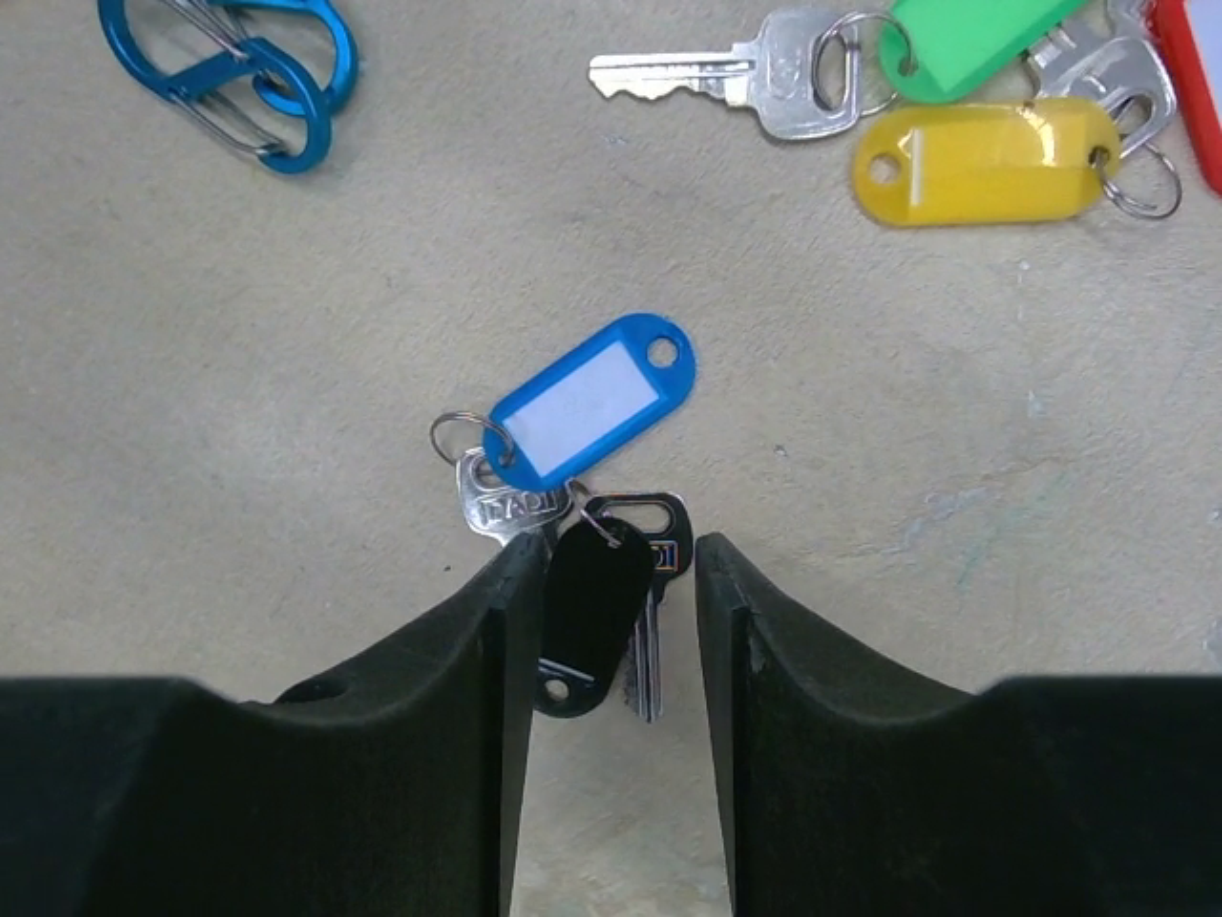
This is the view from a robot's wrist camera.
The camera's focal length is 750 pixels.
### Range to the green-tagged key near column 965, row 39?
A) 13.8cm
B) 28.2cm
A

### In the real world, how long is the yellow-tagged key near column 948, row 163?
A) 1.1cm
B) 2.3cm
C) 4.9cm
C

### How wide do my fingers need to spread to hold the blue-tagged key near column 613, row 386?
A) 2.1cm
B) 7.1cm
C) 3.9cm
A

